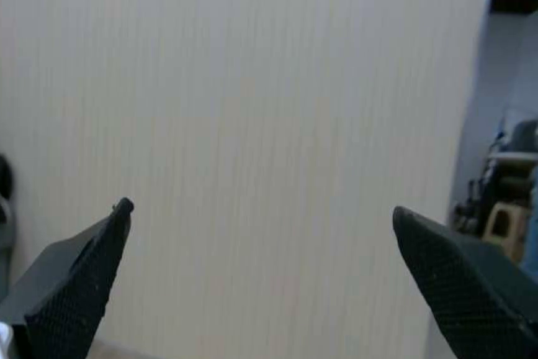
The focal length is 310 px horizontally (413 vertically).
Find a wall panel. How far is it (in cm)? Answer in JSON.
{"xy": [265, 153], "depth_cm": 74.9}
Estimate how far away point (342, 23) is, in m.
0.685
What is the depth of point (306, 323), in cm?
76.7
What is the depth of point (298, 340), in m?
0.776
